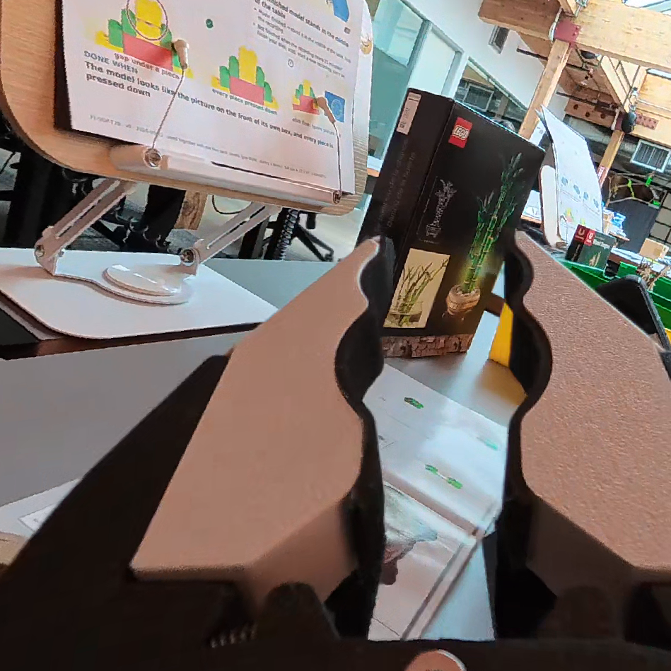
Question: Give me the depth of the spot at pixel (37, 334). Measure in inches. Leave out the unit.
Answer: 17.2

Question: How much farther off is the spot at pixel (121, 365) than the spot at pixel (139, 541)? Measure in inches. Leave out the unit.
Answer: 13.9

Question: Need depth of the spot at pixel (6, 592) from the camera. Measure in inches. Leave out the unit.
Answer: 2.9

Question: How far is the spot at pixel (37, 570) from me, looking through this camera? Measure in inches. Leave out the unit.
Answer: 2.9

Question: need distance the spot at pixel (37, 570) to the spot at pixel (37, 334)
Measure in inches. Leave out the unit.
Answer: 15.6

